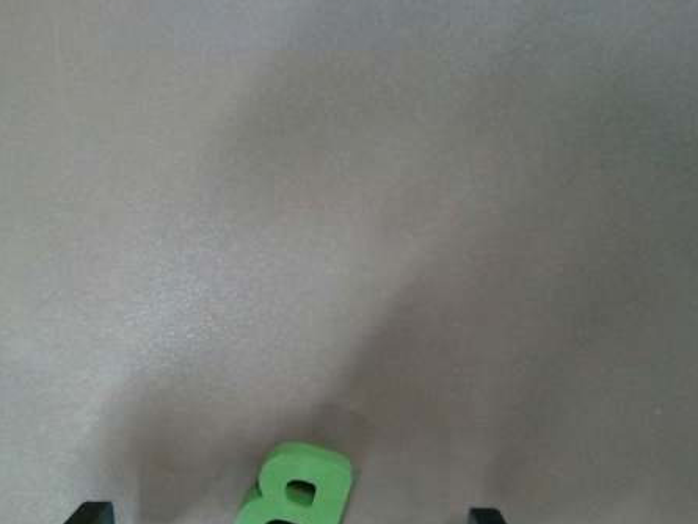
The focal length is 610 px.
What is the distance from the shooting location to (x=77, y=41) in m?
0.148

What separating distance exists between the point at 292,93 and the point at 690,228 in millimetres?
100

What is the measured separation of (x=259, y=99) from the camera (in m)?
0.148

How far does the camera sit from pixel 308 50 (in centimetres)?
14.7

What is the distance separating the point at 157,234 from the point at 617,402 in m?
0.121

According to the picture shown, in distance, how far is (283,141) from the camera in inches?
5.83

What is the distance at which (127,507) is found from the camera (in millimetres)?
154

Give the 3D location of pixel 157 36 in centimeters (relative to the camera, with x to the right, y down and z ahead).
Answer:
(-4.6, -5.4, 14.8)

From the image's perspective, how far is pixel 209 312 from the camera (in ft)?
0.495

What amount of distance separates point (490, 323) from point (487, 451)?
0.032 m

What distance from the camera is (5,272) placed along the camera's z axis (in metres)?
0.152

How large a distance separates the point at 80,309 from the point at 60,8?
0.240 ft

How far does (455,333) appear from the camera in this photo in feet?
0.490

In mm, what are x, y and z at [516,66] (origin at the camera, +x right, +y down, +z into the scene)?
(39, -45, 146)

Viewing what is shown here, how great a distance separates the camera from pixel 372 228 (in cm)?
14.9

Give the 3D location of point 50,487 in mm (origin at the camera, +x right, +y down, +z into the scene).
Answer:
(-79, 60, 154)

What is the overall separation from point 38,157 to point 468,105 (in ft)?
0.346
